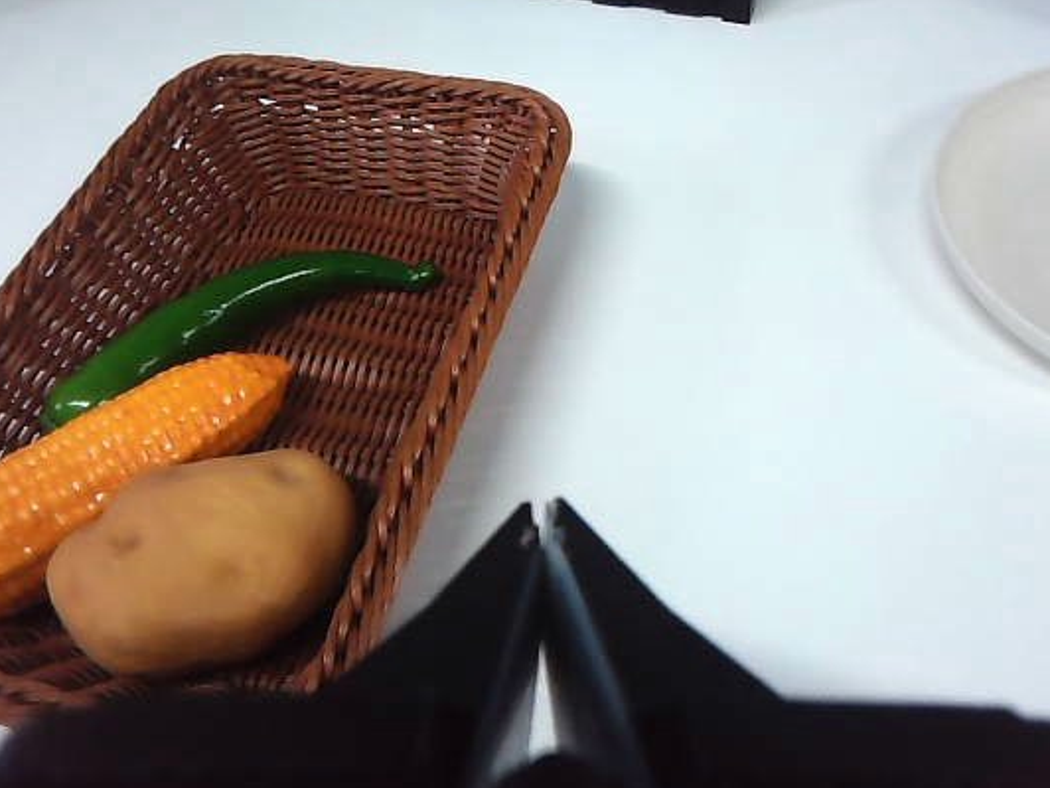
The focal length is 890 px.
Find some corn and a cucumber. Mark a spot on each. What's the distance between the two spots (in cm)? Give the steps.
Corn: pixel (97, 471), depth ≈ 29.7 cm
Cucumber: pixel (224, 322), depth ≈ 36.2 cm
Difference across the image ≈ 5.5 cm
Depth difference = 36.2 − 29.7 = 6.5 cm
Distance = √(difference across the image² + depth difference²) = √(5.5² + 6.5²) = 8.5 cm
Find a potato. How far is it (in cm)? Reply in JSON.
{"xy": [204, 559], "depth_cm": 26.3}
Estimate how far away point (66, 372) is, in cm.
35.5
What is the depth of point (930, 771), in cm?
5.3
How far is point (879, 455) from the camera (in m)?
0.347
